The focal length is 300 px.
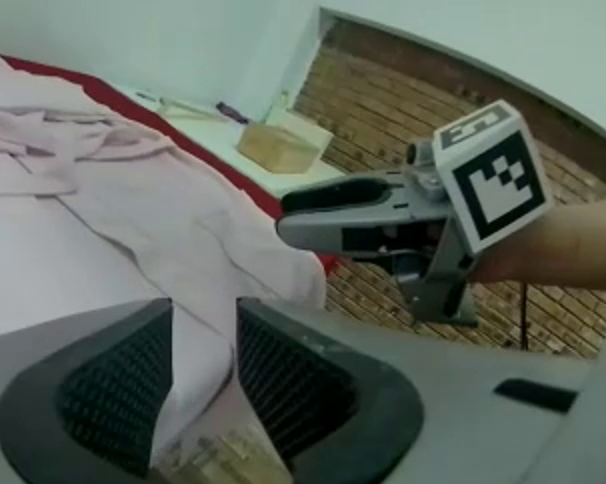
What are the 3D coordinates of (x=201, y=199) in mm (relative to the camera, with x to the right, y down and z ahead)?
(-117, -48, 341)

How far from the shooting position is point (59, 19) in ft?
1.398

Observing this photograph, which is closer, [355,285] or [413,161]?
[413,161]

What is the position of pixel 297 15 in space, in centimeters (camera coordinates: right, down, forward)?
(3.6, -101.6, 115.8)

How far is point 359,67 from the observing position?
52.86 inches

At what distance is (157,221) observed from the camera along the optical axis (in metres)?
0.260

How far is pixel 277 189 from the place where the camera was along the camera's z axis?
57.9 cm

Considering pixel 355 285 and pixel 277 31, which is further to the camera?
pixel 355 285

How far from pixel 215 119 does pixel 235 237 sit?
29.55 inches

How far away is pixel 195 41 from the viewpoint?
0.860 meters

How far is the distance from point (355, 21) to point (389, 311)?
1.382 meters

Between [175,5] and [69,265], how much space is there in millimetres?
949

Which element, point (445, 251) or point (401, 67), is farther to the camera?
point (401, 67)

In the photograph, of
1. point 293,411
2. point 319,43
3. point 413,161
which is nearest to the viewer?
point 293,411

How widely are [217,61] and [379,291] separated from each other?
129.6cm

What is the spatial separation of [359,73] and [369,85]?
3.06 inches

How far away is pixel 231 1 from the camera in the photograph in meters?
0.880

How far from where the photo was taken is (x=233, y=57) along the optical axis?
109.1cm

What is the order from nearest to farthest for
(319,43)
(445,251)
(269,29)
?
(445,251) < (269,29) < (319,43)

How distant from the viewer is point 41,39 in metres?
0.421

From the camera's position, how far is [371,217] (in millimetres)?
225

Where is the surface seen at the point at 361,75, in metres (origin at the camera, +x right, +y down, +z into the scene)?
(0.318, -0.772, 1.351)

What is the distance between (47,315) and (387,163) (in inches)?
56.93
